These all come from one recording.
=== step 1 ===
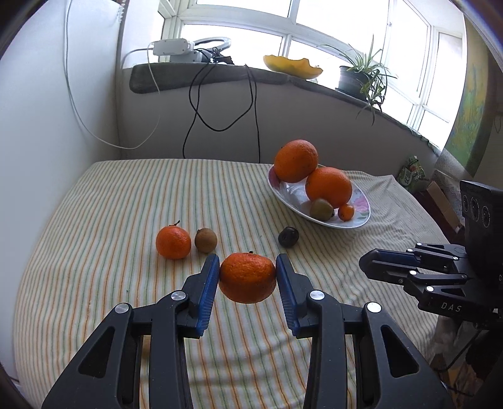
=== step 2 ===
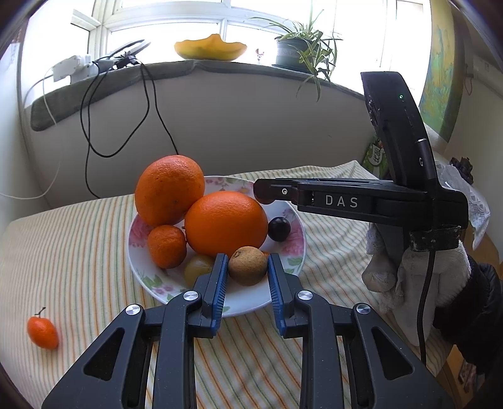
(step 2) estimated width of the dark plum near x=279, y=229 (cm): 2.4
